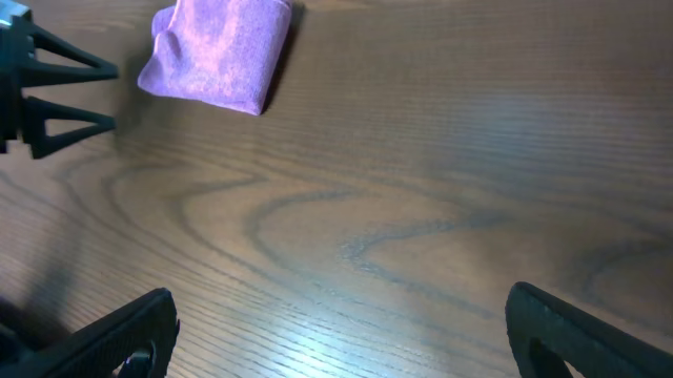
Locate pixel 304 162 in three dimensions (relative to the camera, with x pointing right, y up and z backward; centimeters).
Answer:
(-2.5, 2.2, -29.2)

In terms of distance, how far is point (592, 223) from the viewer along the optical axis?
0.203m

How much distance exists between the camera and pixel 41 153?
32.6 centimetres

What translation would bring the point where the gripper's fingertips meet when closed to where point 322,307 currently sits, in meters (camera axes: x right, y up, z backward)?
(-0.008, -0.053, -0.154)

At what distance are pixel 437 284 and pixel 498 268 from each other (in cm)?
3.9

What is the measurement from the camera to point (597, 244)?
0.654ft

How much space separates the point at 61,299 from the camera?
354mm

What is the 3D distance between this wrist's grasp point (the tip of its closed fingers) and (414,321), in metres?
0.149

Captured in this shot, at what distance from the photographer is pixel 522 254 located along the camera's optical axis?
0.695 feet

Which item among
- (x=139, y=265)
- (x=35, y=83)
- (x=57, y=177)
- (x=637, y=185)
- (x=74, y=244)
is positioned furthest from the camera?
(x=57, y=177)

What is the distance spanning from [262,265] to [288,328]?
5.4 cm

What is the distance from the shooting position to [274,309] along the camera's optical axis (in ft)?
0.860

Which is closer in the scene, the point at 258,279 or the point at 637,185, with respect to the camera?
the point at 637,185

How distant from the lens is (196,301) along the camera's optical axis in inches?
11.44

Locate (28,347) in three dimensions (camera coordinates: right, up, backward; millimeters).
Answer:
(-300, -158, -334)

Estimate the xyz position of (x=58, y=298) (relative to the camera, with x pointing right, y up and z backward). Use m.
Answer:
(-0.290, -0.117, -0.356)

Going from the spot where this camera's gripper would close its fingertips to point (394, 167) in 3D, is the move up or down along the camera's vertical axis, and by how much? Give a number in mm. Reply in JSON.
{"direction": "up", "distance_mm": 50}

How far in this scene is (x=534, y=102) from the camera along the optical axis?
0.774 feet

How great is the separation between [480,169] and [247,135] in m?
0.207

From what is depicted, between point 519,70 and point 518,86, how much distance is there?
0.013 m

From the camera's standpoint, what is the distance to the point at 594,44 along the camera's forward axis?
23.2 cm

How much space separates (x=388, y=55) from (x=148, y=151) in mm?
271

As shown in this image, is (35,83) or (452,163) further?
(35,83)

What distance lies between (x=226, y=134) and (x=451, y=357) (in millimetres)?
268

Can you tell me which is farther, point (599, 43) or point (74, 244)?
point (74, 244)

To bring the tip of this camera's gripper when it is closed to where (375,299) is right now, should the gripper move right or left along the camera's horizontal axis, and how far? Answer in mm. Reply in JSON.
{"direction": "right", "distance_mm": 30}

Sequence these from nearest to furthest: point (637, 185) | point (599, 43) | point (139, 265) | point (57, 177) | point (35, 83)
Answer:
1. point (637, 185)
2. point (599, 43)
3. point (35, 83)
4. point (139, 265)
5. point (57, 177)
